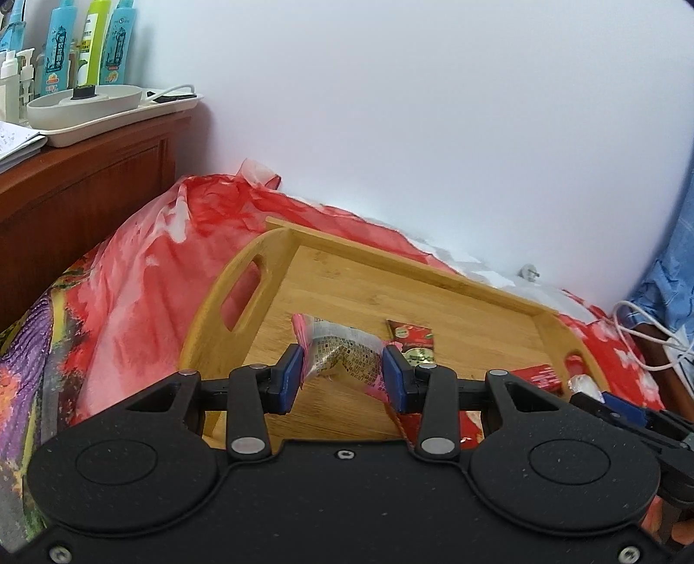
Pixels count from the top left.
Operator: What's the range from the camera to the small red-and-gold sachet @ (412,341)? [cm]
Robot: ~24.3 cm
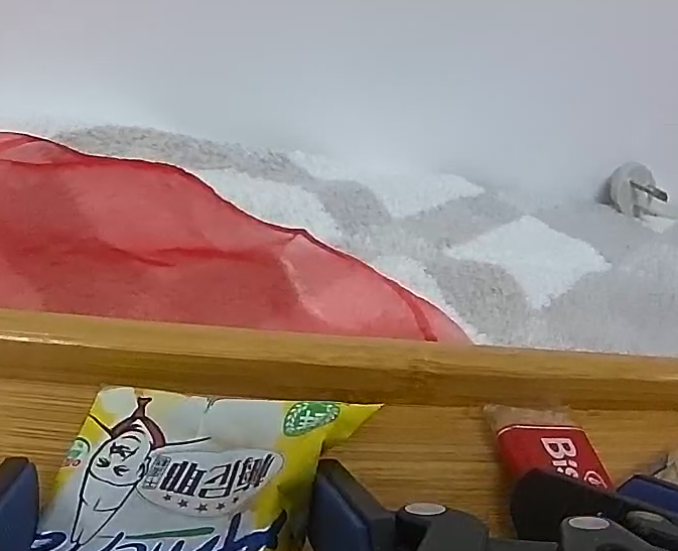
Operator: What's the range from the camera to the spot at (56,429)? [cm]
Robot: ~18.0 cm
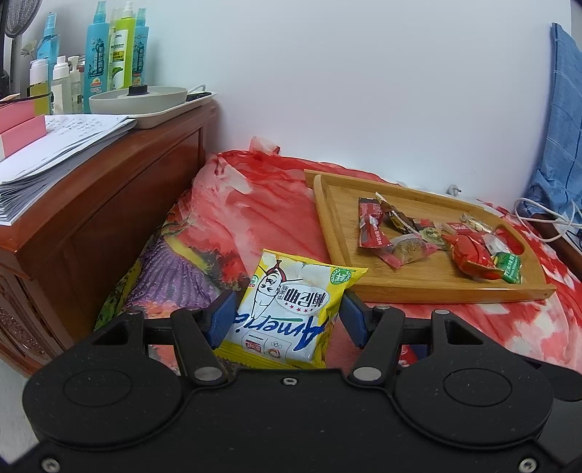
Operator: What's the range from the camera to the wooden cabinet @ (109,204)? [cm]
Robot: ~20.7 cm
